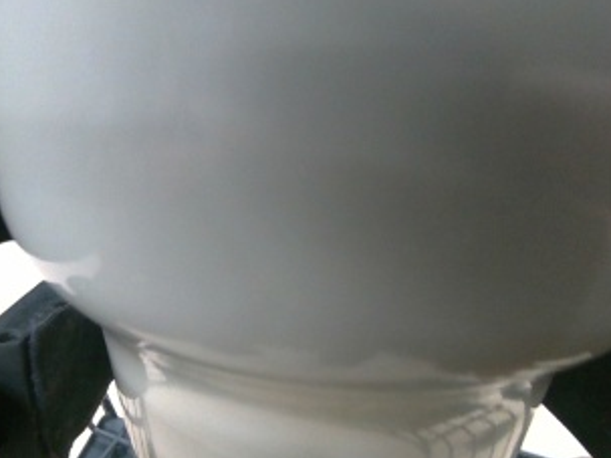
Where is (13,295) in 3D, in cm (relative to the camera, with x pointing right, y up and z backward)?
(-26.7, -6.1, -37.9)

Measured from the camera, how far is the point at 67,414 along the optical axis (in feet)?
0.231

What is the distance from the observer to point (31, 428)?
0.064 m

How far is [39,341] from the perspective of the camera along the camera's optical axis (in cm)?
6.3

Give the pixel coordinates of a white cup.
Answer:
(331, 174)

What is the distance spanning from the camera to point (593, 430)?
0.251 ft

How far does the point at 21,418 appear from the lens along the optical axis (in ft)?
0.209

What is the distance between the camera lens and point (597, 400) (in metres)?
0.075

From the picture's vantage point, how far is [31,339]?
6.2 centimetres

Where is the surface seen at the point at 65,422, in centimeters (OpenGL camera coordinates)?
(-4.0, -3.3, -7.0)

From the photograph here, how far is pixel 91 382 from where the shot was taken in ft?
0.256
